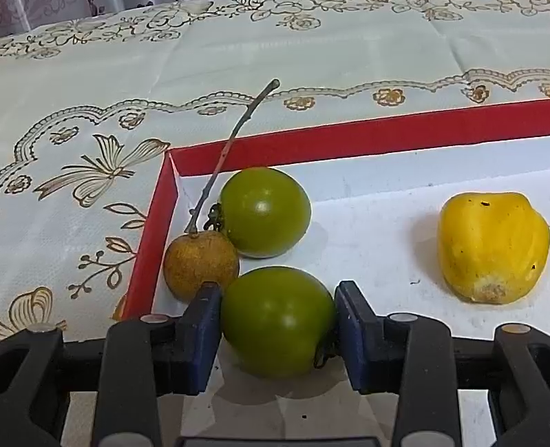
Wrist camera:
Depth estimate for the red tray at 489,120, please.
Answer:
206mm or so.
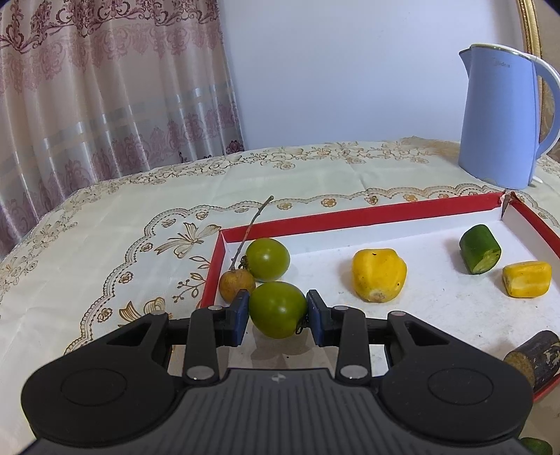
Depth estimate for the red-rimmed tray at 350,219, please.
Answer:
223mm or so.
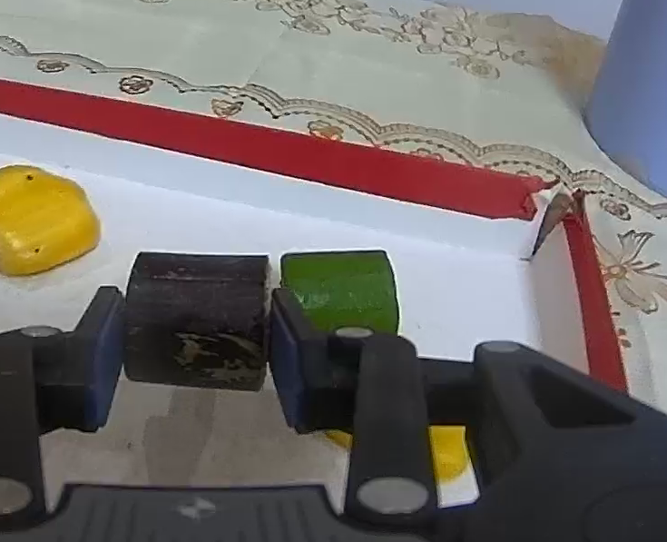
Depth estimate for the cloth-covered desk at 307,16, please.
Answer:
457mm or so.
